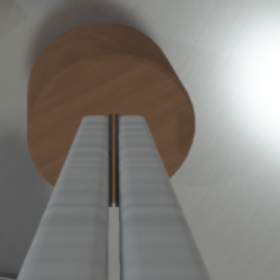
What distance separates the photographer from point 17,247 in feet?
0.687

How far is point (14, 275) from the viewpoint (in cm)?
21.6

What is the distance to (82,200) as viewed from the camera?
9.3 centimetres

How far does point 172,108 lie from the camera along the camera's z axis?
6.18 inches

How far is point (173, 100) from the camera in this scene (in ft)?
0.511
